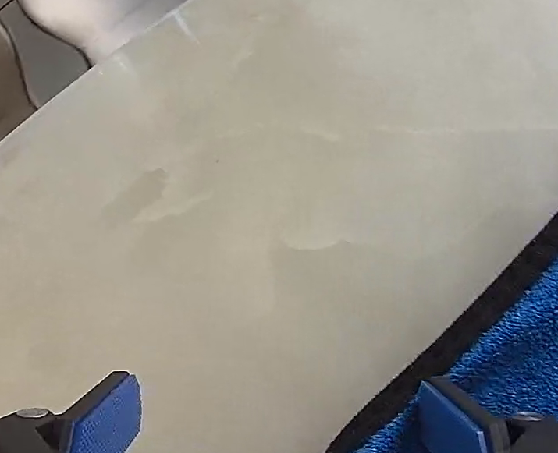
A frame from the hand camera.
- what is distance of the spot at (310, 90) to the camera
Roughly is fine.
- 30 centimeters
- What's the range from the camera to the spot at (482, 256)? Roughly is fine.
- 19 centimeters
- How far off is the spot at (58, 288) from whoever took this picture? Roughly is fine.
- 28 centimeters
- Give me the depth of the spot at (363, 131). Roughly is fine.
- 26 centimeters
